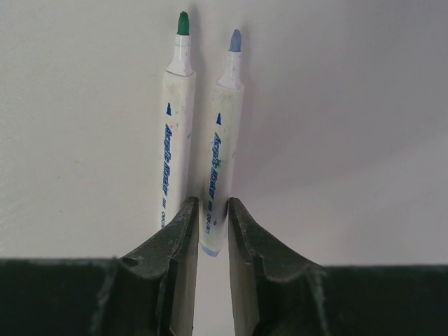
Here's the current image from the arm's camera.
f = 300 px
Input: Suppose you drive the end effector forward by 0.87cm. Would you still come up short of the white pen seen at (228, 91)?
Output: yes
